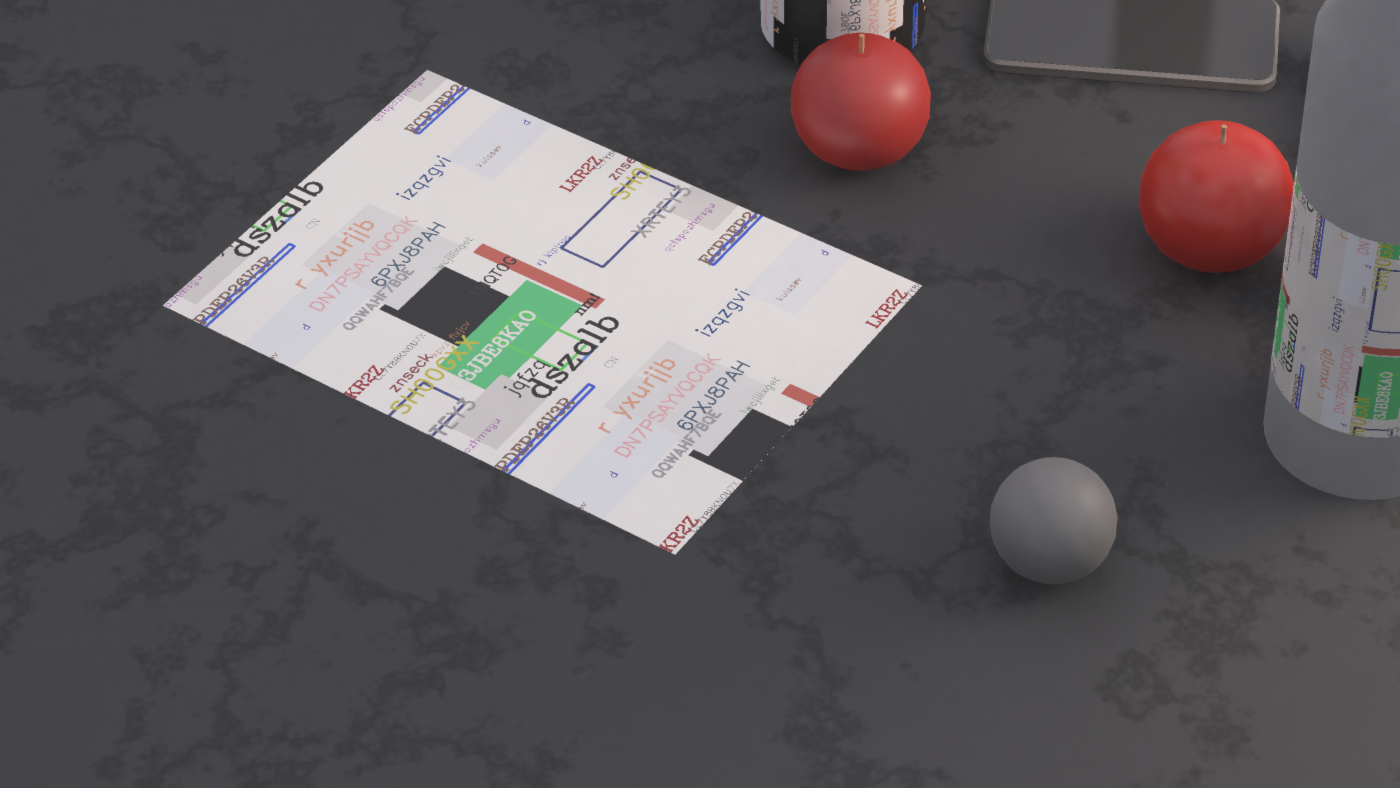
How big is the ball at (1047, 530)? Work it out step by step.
Real size ≈ 5.5 cm
Endpoints: (1025, 577), (1081, 464)
Size in the image = √((1081 − 1025)² + (577 − 464)²) = 126 px
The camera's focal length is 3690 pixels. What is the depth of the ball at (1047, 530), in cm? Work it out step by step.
Depth = focal length × real size / size in the image = 3690 × 5.5 / 126 = 161.1 cm
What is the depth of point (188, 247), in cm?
179.6
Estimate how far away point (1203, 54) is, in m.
1.88
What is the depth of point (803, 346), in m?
1.74
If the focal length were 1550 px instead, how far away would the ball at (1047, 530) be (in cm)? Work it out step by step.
Depth = focal length × real size / size in the image = 1550 × 5.5 / 126 = 67.7 cm
